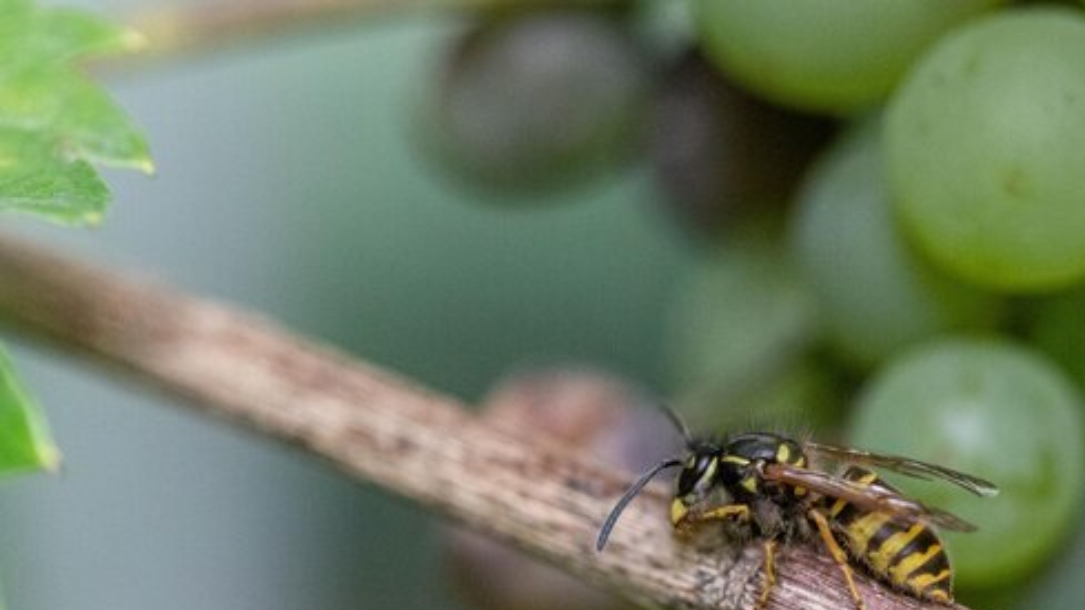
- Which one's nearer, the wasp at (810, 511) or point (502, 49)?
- the wasp at (810, 511)
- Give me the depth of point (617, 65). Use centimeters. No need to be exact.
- 15 cm
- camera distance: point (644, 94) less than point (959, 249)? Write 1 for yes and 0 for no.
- 0
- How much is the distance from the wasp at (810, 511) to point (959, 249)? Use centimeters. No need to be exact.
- 2 cm
